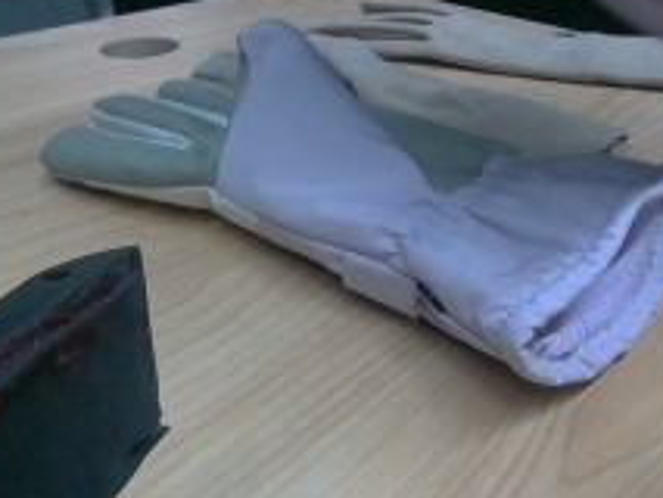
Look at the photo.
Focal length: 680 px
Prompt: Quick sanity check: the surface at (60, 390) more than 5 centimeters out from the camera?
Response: yep

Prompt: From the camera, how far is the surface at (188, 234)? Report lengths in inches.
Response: Maybe 10.2 inches.

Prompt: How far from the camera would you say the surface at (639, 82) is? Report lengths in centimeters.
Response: Looks like 37.9 centimeters.

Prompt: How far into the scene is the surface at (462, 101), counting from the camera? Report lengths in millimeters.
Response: 334 millimeters.

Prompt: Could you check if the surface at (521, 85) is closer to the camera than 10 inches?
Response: nope

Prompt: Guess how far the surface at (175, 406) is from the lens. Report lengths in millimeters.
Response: 185 millimeters or so.

